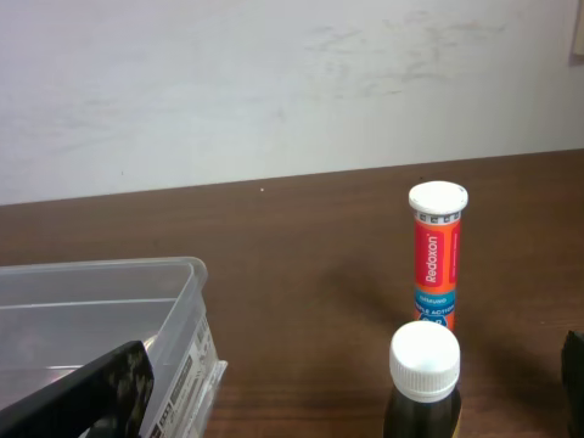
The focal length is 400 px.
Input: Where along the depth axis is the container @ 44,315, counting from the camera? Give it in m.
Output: 0.293 m
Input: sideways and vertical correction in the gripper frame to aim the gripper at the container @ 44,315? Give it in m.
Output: 0.222 m to the left, 0.117 m down
